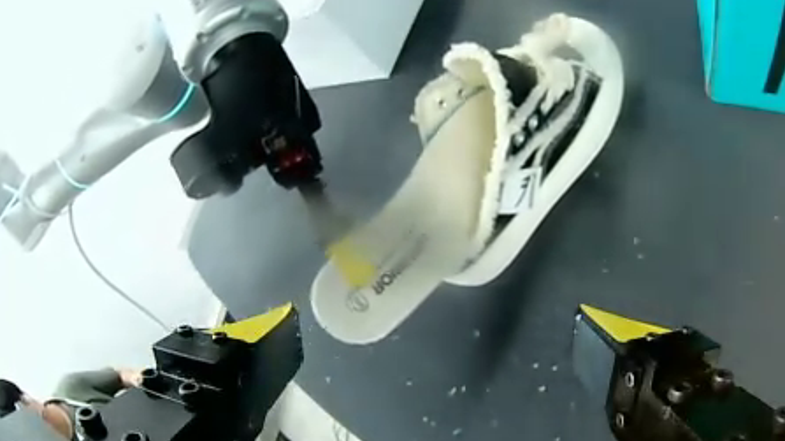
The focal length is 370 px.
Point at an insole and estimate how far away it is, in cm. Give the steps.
Position in the image: (415, 241)
Edges: (393, 199), (467, 261)
Apparent size = sqrt((467 - 393)^2 + (261 - 199)^2) = 97 px
Physical size ≈ 6.8 cm
Distance = focal length * physical size / apparent size = 370 * 6.8 / 97 = 25.9 cm
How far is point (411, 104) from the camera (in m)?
0.43
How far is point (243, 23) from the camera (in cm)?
21.9
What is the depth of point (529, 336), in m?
0.27
